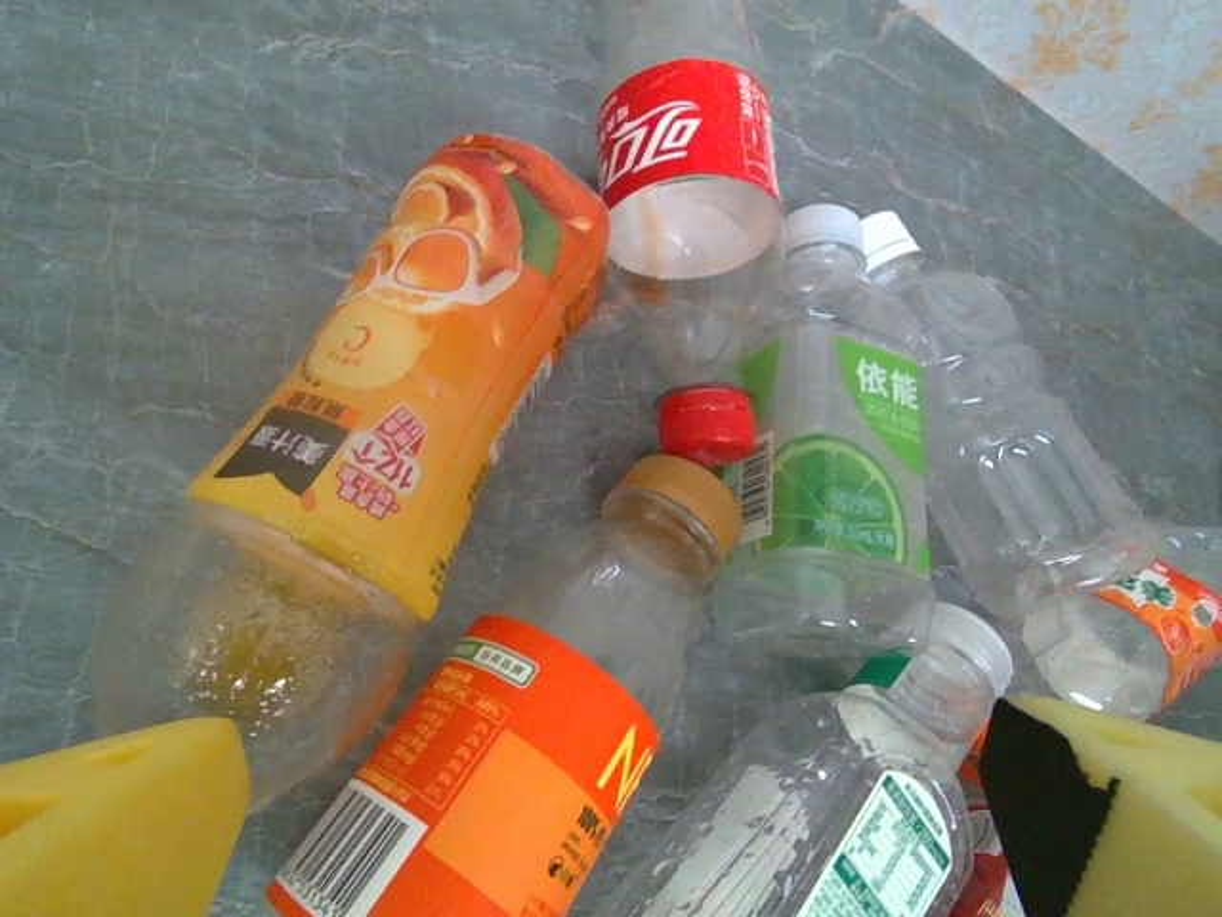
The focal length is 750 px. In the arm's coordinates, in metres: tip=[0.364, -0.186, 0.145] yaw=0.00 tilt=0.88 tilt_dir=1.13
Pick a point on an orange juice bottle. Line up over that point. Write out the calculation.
Orange juice bottle: at (411, 449)
Spot straight below the gripper: (443, 727)
Offset right in the image ≈ -0.014 m
Offset up in the image ≈ 0.058 m
Image right, in the arm's axes = (cos(yaw), sin(yaw)) = (cos(0.00), sin(0.00)) = (1.000, 0.000)
Image up, in the arm's axes = (-sin(yaw), cos(yaw)) = (0.000, 1.000)
Move = offset right × image right + offset up × image up = -0.014 × (1.000, 0.000) + 0.058 × (0.000, 1.000) = (-0.014, 0.058) m
Target = tip + move = (0.364, -0.186) + (-0.014, 0.058) = (0.350, -0.128) m
Length of the move = √((-0.014)² + 0.058²) = 0.060 m
Already lined up (within 0.02 m)? 0.060 ≥ 0.02, so no
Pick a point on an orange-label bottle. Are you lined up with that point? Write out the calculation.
Orange-label bottle: at (506, 765)
Spot straight below the gripper: (443, 727)
Offset right in the image ≈ 0.012 m
Offset up in the image ≈ -0.008 m
Image right, in the arm's axes = (cos(yaw), sin(yaw)) = (cos(0.00), sin(0.00)) = (1.000, 0.000)
Image up, in the arm's axes = (-sin(yaw), cos(yaw)) = (0.000, 1.000)
Move = offset right × image right + offset up × image up = 0.012 × (1.000, 0.000) + (-0.008) × (0.000, 1.000) = (0.012, -0.008) m
Target = tip + move = (0.364, -0.186) + (0.012, -0.008) = (0.376, -0.194) m
Length of the move = √(0.012² + (-0.008)²) = 0.014 m
Lined up (within 0.02 m)? 0.014 < 0.02, so yes
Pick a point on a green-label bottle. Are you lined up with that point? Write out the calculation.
Green-label bottle: at (841, 449)
Spot straight below the gripper: (443, 727)
Offset right in the image ≈ 0.114 m
Offset up in the image ≈ 0.078 m
Image right, in the arm's axes = (cos(yaw), sin(yaw)) = (cos(0.00), sin(0.00)) = (1.000, 0.000)
Image up, in the arm's axes = (-sin(yaw), cos(yaw)) = (0.000, 1.000)
Move = offset right × image right + offset up × image up = 0.114 × (1.000, 0.000) + 0.078 × (0.000, 1.000) = (0.114, 0.078) m
Target = tip + move = (0.364, -0.186) + (0.114, 0.078) = (0.478, -0.108) m
Length of the move = √(0.114² + 0.078²) = 0.138 m
Lined up (within 0.02 m)? 0.138 ≥ 0.02, so no
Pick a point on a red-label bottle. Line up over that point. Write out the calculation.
Red-label bottle: at (688, 134)
Spot straight below the gripper: (443, 727)
Offset right in the image ≈ 0.063 m
Offset up in the image ≈ 0.173 m
Image right, in the arm's axes = (cos(yaw), sin(yaw)) = (cos(0.00), sin(0.00)) = (1.000, 0.000)
Image up, in the arm's axes = (-sin(yaw), cos(yaw)) = (0.000, 1.000)
Move = offset right × image right + offset up × image up = 0.063 × (1.000, 0.000) + 0.173 × (0.000, 1.000) = (0.063, 0.173) m
Target = tip + move = (0.364, -0.186) + (0.063, 0.173) = (0.427, -0.013) m
Length of the move = √(0.063² + 0.173²) = 0.184 m
Already lined up (within 0.02 m)? 0.184 ≥ 0.02, so no
